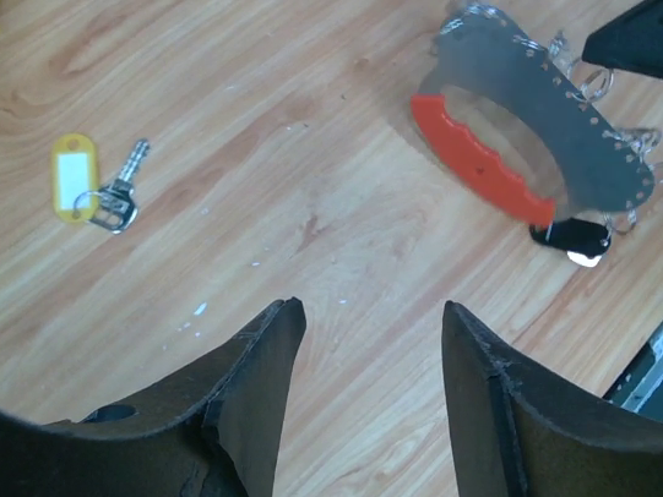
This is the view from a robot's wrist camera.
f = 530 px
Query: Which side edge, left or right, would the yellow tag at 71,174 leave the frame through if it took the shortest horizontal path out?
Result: left
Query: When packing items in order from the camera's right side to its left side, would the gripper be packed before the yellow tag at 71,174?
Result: yes
